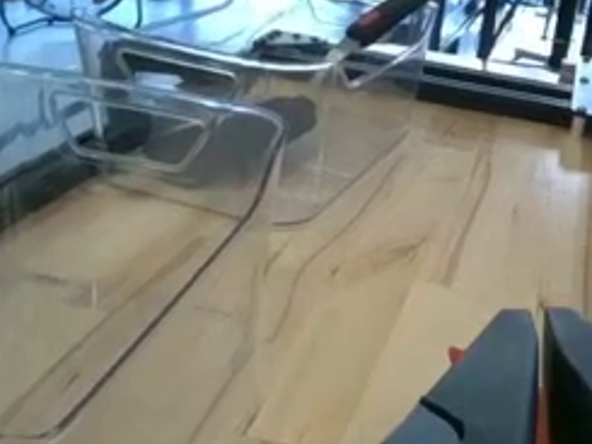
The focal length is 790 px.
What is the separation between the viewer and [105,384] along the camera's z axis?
36.0 cm

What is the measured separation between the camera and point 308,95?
595mm

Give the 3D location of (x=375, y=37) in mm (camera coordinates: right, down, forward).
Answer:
(63, -146, 616)

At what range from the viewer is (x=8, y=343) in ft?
1.269

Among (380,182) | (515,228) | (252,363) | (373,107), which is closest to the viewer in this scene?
(252,363)

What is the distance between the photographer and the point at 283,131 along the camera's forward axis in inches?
22.66

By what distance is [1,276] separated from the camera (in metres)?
0.438

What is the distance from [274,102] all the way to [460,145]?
15.8cm

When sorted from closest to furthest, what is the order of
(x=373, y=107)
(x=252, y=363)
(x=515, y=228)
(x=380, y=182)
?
(x=252, y=363) < (x=515, y=228) < (x=380, y=182) < (x=373, y=107)

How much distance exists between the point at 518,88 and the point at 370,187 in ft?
0.921

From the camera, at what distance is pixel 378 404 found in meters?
0.351

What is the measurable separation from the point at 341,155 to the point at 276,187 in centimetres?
7.7

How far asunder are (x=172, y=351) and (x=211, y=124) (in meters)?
0.225

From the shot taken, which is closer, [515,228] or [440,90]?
[515,228]

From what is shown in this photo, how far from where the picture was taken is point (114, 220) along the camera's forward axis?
49.7 cm

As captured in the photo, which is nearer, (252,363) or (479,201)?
(252,363)

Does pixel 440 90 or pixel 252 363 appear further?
pixel 440 90

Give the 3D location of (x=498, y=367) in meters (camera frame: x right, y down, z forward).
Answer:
(0.021, 0.016, 0.081)

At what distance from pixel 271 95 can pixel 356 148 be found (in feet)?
0.249

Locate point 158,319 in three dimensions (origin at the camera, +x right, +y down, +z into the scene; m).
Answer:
(-0.064, 0.047, 0.406)

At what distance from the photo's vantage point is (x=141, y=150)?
1.911ft

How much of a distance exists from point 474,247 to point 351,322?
0.390 feet

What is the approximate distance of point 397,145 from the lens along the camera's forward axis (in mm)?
634
